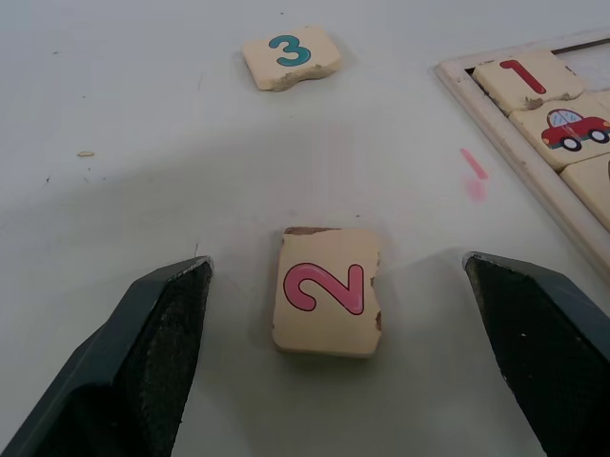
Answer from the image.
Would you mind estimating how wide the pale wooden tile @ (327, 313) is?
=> 2.6 centimetres.
